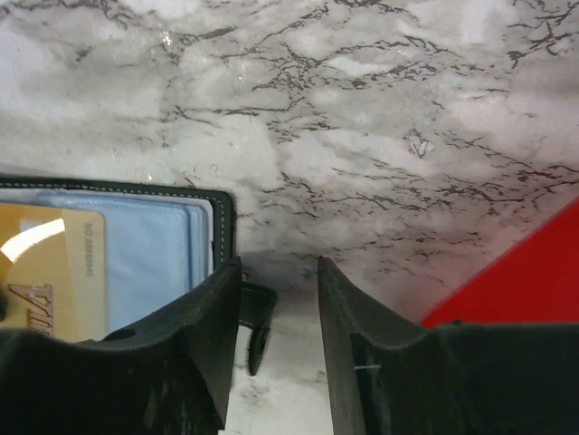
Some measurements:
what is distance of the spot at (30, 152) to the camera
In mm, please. 146mm
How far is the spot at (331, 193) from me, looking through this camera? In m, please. 0.143m
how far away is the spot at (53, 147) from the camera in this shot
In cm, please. 14.5cm
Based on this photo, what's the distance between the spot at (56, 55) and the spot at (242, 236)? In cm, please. 9.9cm
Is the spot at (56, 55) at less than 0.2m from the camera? yes
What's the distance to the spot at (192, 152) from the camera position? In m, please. 0.141m
